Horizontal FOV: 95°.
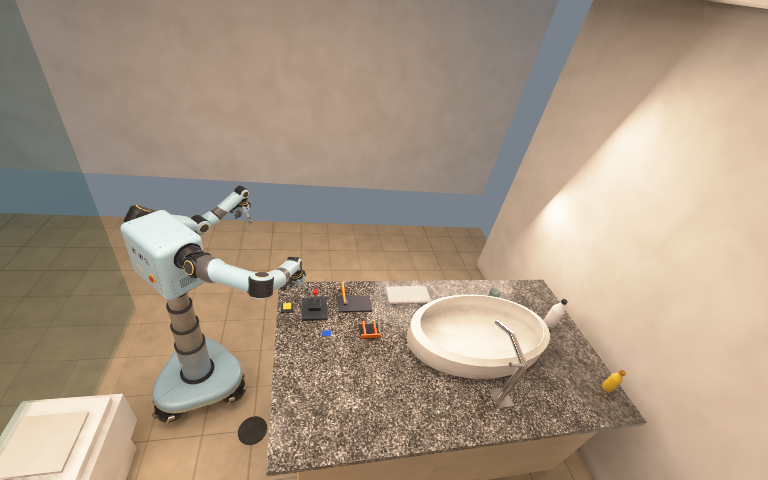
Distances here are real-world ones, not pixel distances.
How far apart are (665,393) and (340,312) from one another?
73.84 inches

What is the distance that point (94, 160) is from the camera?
4.076 meters

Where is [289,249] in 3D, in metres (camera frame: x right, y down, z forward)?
(-0.991, 0.100, 3.702)

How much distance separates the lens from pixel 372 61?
12.915ft

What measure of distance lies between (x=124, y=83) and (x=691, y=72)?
4.721m

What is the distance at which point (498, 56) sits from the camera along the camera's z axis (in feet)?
13.596

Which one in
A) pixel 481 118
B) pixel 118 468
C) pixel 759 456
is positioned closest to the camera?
pixel 759 456

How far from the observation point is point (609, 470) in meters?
2.302

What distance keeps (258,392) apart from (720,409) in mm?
2642

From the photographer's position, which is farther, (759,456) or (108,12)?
(108,12)

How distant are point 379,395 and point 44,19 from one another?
4.407 metres

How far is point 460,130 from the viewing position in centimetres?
465.5

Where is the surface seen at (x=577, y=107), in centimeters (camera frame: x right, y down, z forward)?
(144.0, -98.6, 262.6)

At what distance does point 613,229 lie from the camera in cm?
230.8

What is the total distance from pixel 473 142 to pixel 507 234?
6.059 feet

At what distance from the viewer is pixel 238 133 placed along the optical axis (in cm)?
417.2

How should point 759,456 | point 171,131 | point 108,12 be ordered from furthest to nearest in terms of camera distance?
1. point 171,131
2. point 108,12
3. point 759,456

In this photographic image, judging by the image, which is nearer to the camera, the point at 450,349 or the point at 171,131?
the point at 450,349

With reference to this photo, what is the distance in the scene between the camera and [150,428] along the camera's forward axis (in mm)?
2197

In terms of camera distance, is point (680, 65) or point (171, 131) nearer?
point (680, 65)

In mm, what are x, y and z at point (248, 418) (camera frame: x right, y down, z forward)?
(-896, 1180, 2334)

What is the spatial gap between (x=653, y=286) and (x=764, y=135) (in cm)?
88.3

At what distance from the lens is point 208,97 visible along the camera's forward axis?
387.2cm
